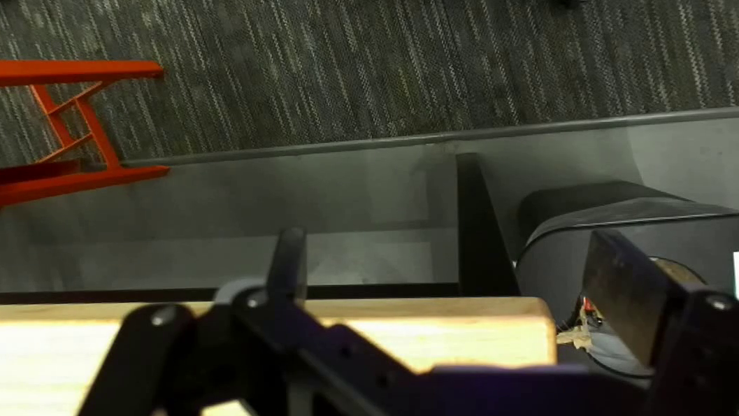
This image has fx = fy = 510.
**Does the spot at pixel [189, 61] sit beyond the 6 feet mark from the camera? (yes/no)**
No.

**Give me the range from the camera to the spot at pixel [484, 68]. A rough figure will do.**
4 feet.

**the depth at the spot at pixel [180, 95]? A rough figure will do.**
5 feet.

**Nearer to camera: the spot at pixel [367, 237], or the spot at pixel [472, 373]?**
The spot at pixel [472, 373].

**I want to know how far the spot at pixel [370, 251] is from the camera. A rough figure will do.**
5 feet.

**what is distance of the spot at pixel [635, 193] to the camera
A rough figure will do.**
4 feet.

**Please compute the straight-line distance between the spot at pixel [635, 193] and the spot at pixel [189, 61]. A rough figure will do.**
4 feet.

